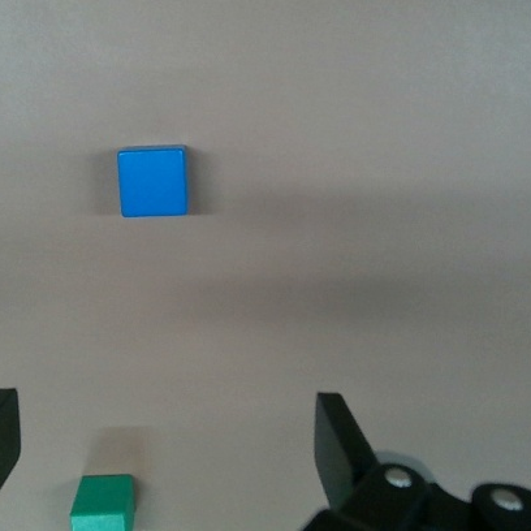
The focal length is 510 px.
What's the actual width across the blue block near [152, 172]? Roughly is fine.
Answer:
It's about 5 centimetres across.
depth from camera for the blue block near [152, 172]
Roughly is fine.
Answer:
37 centimetres or so.
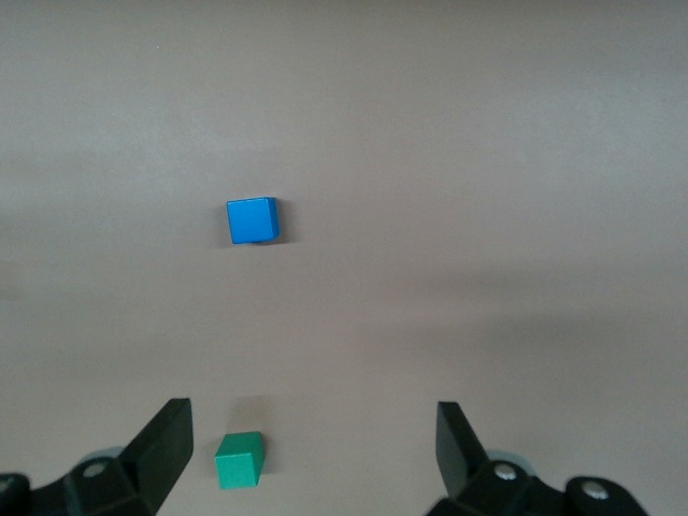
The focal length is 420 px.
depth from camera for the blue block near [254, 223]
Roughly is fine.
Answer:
48 centimetres or so.
